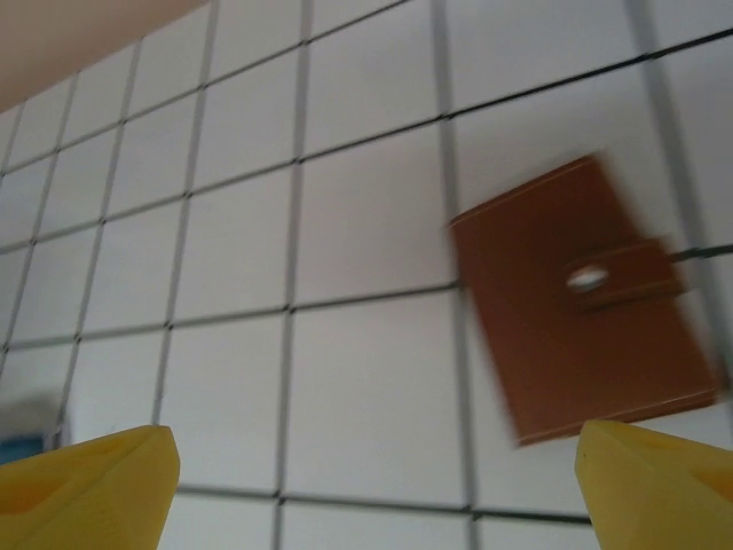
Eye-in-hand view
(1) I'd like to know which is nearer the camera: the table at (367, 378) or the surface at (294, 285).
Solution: The table at (367, 378), I think.
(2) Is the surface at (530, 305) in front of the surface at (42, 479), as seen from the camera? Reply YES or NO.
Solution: NO.
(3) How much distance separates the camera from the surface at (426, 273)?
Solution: Around 9.1 inches.
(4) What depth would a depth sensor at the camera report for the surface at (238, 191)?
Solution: About 12.3 inches.
